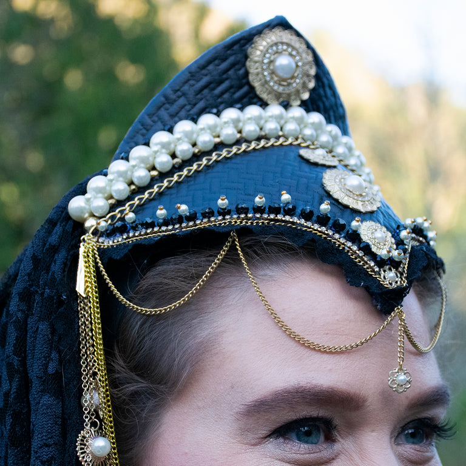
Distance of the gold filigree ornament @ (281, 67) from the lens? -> ~0.377 m.
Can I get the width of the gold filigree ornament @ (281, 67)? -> ~0.038 m.
